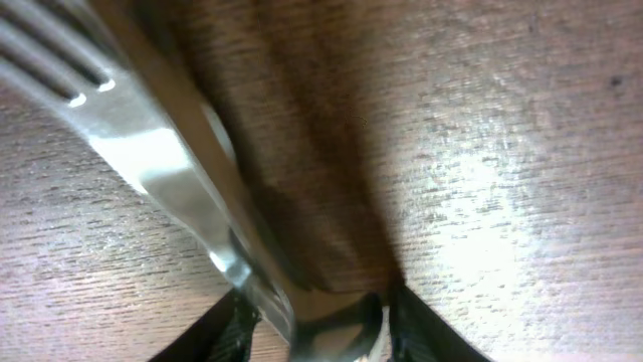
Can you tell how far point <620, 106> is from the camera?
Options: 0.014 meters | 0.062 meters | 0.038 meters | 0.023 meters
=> 0.062 meters
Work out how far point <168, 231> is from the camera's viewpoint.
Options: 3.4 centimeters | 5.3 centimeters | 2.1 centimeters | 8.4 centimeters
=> 8.4 centimeters
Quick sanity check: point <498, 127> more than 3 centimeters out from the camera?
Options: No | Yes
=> Yes
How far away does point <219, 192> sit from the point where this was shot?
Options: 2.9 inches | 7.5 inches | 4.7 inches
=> 2.9 inches
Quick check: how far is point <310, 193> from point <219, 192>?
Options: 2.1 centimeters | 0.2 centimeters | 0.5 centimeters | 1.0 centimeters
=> 2.1 centimeters
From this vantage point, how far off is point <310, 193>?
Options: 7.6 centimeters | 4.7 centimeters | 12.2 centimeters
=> 7.6 centimeters
